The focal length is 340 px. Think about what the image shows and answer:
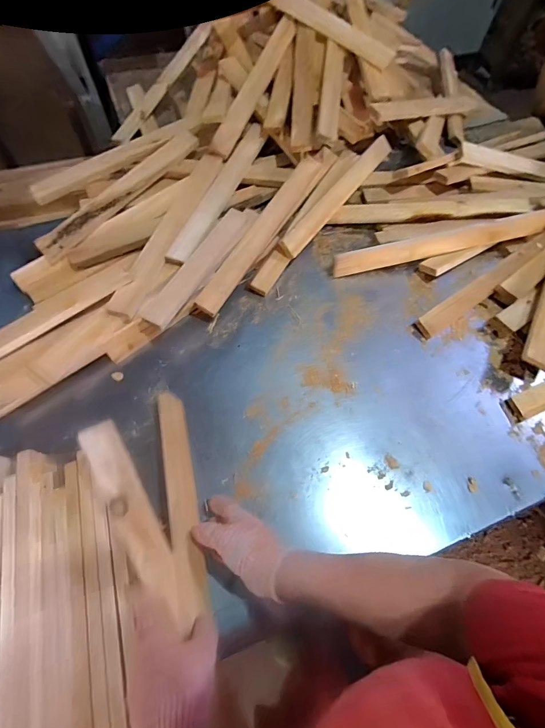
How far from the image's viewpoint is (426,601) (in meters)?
0.325

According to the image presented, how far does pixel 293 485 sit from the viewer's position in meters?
0.588

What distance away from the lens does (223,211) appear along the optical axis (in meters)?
0.822

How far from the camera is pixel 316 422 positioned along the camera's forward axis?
0.645 metres

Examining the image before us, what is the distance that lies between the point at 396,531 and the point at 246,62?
4.326ft

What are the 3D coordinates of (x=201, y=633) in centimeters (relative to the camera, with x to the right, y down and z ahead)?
(-8.6, 32.9, 40.8)

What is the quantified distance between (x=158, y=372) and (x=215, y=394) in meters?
0.127

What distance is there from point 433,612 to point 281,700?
0.496 metres

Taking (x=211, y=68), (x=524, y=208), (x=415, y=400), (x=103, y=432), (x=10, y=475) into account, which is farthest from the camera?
(x=211, y=68)

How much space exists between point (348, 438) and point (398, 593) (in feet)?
1.014

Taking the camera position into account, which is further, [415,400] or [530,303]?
[530,303]

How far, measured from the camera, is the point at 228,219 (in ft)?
2.676

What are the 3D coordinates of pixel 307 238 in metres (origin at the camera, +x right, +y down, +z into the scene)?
(0.088, -0.308, 0.831)

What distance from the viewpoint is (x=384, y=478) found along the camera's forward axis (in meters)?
0.608

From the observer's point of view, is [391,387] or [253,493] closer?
[253,493]

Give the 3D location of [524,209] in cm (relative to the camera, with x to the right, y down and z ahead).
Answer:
(64.5, -39.5, 85.7)

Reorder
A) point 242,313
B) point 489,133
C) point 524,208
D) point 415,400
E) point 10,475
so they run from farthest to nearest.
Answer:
point 489,133
point 524,208
point 242,313
point 415,400
point 10,475

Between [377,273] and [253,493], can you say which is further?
[377,273]

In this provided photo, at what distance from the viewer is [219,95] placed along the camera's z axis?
956mm

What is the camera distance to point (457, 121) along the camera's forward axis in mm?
1148

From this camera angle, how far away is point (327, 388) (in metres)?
0.684

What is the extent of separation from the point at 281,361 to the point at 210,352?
0.496 ft

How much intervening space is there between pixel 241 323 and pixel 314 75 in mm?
779
